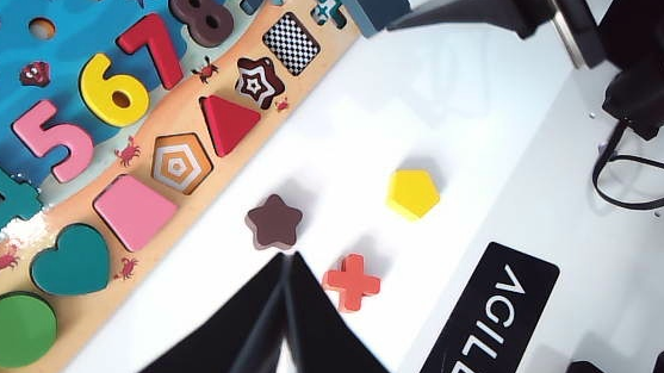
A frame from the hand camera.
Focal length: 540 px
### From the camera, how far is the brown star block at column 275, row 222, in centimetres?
33.3

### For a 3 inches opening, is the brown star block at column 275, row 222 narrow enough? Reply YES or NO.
YES.

